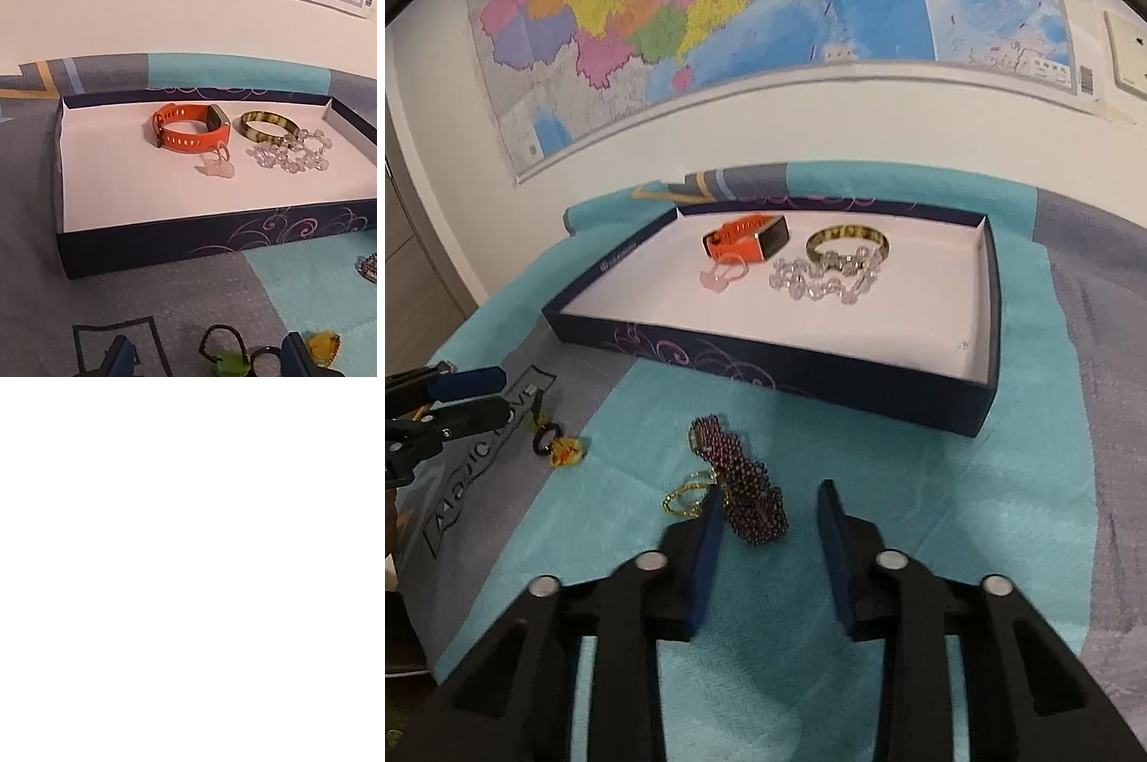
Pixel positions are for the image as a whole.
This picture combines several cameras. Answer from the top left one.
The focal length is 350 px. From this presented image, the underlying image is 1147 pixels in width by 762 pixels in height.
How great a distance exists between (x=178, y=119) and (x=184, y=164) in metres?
0.071

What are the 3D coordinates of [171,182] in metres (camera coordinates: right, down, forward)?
(-0.012, -0.005, 0.244)

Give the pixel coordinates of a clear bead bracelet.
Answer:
[289,153]

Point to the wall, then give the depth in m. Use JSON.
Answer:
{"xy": [91, 20], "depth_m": 0.341}

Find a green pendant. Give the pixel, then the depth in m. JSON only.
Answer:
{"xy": [231, 369], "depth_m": 0.133}

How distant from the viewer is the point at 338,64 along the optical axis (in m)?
0.457

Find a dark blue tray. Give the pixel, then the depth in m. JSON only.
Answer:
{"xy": [248, 236], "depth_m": 0.190}

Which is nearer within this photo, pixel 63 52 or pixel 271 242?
pixel 271 242

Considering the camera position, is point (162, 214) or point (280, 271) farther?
point (162, 214)

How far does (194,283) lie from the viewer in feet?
0.575

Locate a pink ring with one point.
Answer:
(216,165)

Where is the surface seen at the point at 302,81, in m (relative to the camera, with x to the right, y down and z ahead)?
(0.150, -0.149, 0.434)

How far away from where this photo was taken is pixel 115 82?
0.369 m

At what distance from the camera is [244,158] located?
0.924ft

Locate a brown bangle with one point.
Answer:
[268,125]

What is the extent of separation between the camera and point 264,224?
0.187 m

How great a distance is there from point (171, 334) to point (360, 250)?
14.3 centimetres

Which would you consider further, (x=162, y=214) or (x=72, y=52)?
(x=72, y=52)

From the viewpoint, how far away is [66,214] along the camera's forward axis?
0.677ft

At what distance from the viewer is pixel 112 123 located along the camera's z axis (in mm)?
309

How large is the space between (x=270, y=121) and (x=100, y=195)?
20.4 cm

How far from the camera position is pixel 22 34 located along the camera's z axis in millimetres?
322

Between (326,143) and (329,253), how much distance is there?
0.532 ft
